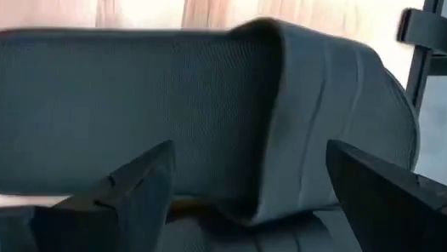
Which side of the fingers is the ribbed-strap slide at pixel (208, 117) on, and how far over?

Left by 0.021 m.

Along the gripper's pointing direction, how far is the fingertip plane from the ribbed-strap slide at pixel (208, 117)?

About 0.054 m.

